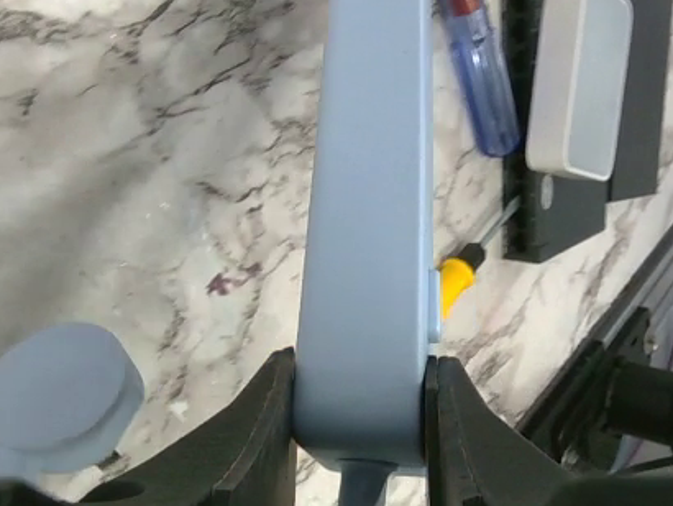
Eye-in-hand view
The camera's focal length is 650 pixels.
### In terms of depth, which comes first from the camera: the surface at 135,306 or the surface at 544,316?
The surface at 135,306

### From where this photo was taken, how far away is the surface at 330,447?
Approx. 0.131 metres

### What's the camera's distance to the surface at 330,322?
Approx. 0.137 metres

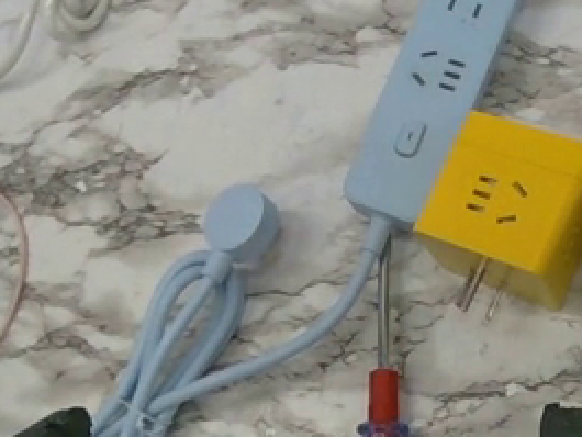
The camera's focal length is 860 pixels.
### In terms of depth, which comes first from the camera: the surface at 484,339 or the surface at 148,88?
The surface at 484,339

### From where this photo was taken, how far away is the surface at 80,391?
Approx. 0.472 metres

### What's the camera's distance to the surface at 159,172?
Approx. 0.501 metres

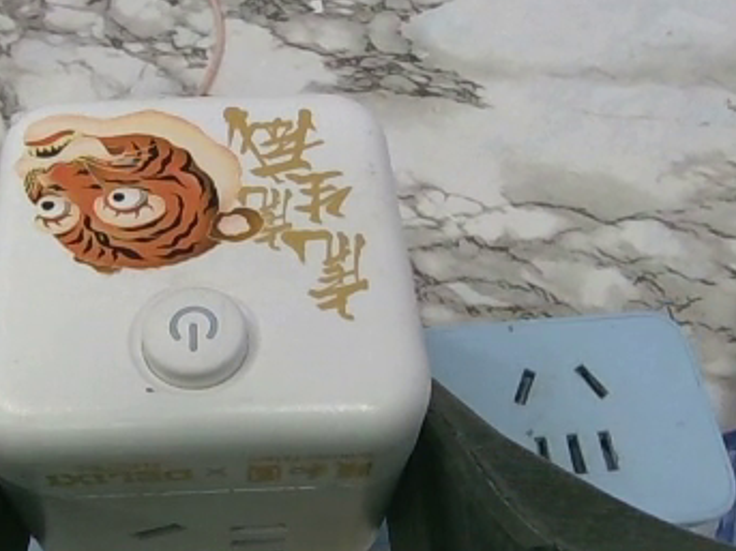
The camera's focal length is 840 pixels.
### In terms of depth, which comes first from the camera: the surface at 39,13 or the surface at 138,438?
The surface at 138,438

### From where this photo was taken, how far away is the surface at 26,241?
Approx. 0.102 metres

### What's the camera's distance to the surface at 565,226?
Approx. 0.320 metres

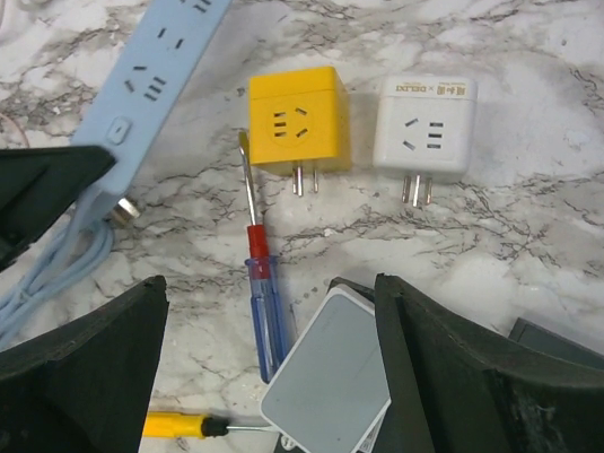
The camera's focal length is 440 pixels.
### In terms of depth, which comes first from the camera: the surface at 60,271 or the surface at 59,440?
The surface at 59,440

### From where this photo was taken, how far away is the surface at 391,367?
Approx. 0.128 metres

### What's the camera's distance to the surface at 300,301?
Approx. 0.340 metres

